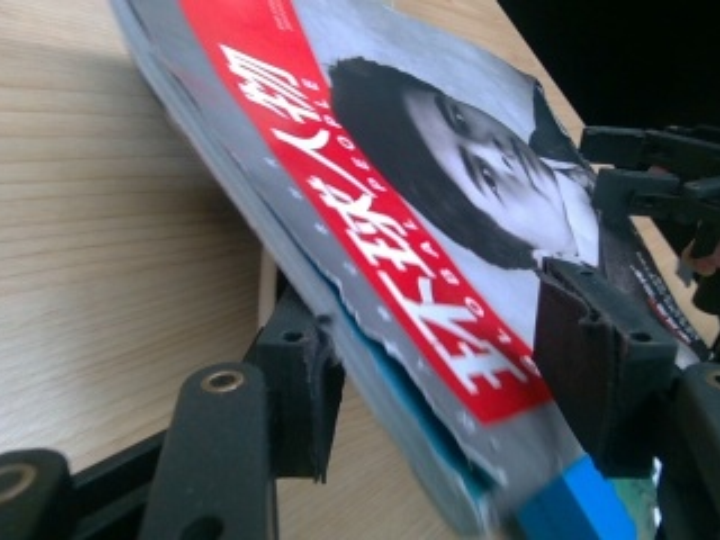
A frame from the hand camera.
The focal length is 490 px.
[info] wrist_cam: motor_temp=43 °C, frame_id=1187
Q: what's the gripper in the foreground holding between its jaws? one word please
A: magazine
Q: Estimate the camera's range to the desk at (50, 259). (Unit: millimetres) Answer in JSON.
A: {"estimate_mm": 152}
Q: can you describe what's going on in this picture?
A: a black gripper is holding a tilted magazine over a light wood surface. the cover has a red banner with white chinese characters and a black and white portrait of a person with dark hair. there's another black mechanical part on the right and a dark area in the top right corner.
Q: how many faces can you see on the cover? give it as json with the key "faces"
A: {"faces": 1}
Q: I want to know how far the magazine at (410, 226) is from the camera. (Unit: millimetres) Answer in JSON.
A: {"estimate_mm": 155}
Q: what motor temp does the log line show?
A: 43 °C
